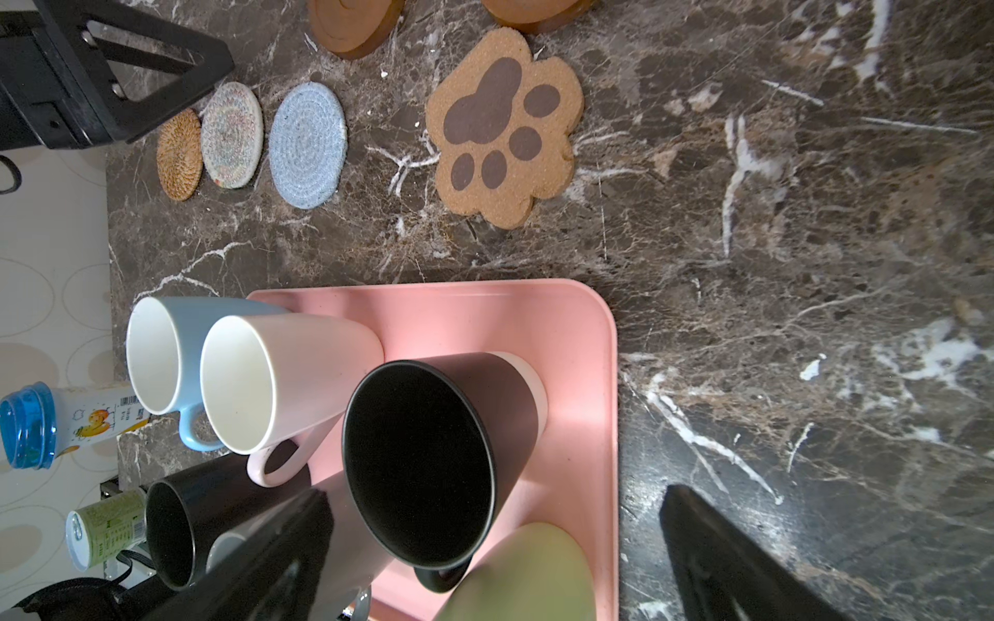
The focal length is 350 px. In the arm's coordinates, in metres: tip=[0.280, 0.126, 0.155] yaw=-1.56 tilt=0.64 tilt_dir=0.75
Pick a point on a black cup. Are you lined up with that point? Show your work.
Black cup: at (440, 471)
Going straight down, the gripper lands at: (593, 390)
Error right in the image ≈ -0.085 m
Error up in the image ≈ -0.046 m
Image right, in the arm's axes = (cos(yaw), sin(yaw)) = (cos(-1.56), sin(-1.56)) = (0.011, -1.000)
Image up, in the arm's axes = (-sin(yaw), cos(yaw)) = (1.000, 0.011)
Move = error right × image right + error up × image up = -0.085 × (0.011, -1.000) + (-0.046) × (1.000, 0.011) = (-0.047, 0.084) m
Target = tip + move = (0.280, 0.126) + (-0.047, 0.084) = (0.233, 0.210) m
Distance to move = √((-0.047)² + 0.084²) = 0.096 m
Lined up (within 0.02 m)? 0.096 ≥ 0.02, so no
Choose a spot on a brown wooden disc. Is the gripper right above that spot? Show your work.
Brown wooden disc: at (350, 24)
Going straight down, the gripper lands at: (593, 390)
Error right in the image ≈ -0.198 m
Error up in the image ≈ 0.274 m
Image right, in the arm's axes = (cos(yaw), sin(yaw)) = (cos(-1.56), sin(-1.56)) = (0.011, -1.000)
Image up, in the arm's axes = (-sin(yaw), cos(yaw)) = (1.000, 0.011)
Move = error right × image right + error up × image up = -0.198 × (0.011, -1.000) + 0.274 × (1.000, 0.011) = (0.272, 0.201) m
Target = tip + move = (0.280, 0.126) + (0.272, 0.201) = (0.552, 0.327) m
Distance to move = √(0.272² + 0.201²) = 0.338 m
Lined up (within 0.02 m)? 0.338 ≥ 0.02, so no
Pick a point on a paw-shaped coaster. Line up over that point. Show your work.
Paw-shaped coaster: at (505, 108)
Going straight down, the gripper lands at: (593, 390)
Error right in the image ≈ -0.057 m
Error up in the image ≈ 0.177 m
Image right, in the arm's axes = (cos(yaw), sin(yaw)) = (cos(-1.56), sin(-1.56)) = (0.011, -1.000)
Image up, in the arm's axes = (-sin(yaw), cos(yaw)) = (1.000, 0.011)
Move = error right × image right + error up × image up = -0.057 × (0.011, -1.000) + 0.177 × (1.000, 0.011) = (0.176, 0.059) m
Target = tip + move = (0.280, 0.126) + (0.176, 0.059) = (0.456, 0.185) m
Distance to move = √(0.176² + 0.059²) = 0.186 m
Lined up to begin with (within 0.02 m)? 0.186 ≥ 0.02, so no
